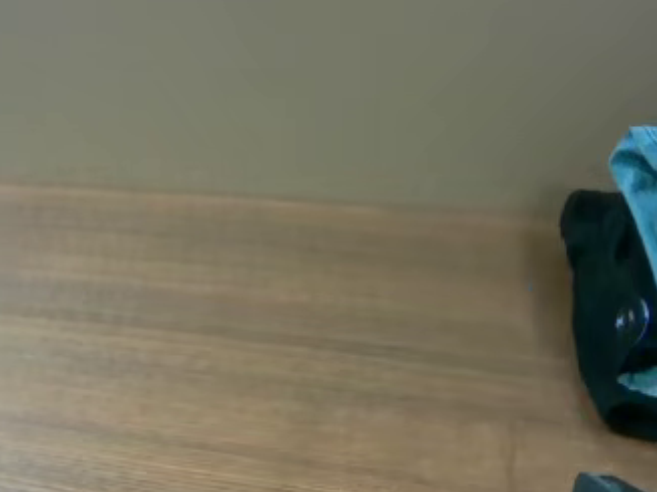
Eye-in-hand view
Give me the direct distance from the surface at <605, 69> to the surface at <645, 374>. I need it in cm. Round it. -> 27
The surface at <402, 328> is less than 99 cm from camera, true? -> yes
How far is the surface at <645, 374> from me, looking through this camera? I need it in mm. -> 388
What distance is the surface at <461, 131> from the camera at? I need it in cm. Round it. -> 59
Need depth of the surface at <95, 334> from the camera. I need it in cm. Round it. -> 42
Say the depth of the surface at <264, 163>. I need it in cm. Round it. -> 62
